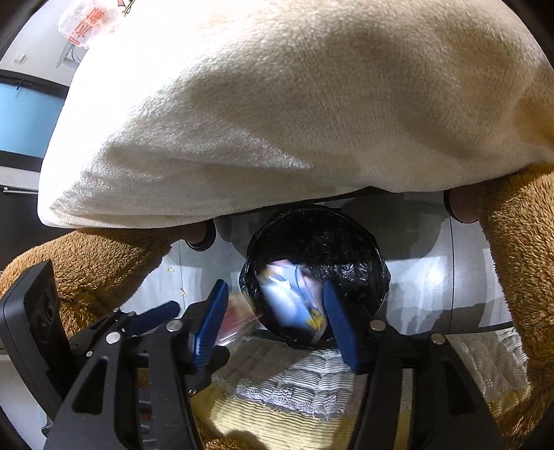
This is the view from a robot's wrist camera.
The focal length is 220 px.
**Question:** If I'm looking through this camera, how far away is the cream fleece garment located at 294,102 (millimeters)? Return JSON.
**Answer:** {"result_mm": 65}

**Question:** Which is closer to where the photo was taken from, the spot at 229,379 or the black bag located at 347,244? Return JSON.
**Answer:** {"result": "spot at 229,379"}

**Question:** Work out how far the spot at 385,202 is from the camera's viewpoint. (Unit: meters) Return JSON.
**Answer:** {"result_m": 0.421}

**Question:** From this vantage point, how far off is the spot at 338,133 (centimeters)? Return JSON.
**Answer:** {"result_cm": 8.0}

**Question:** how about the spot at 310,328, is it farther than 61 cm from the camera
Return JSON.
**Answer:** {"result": false}

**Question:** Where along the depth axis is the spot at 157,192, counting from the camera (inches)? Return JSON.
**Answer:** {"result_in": 5.4}

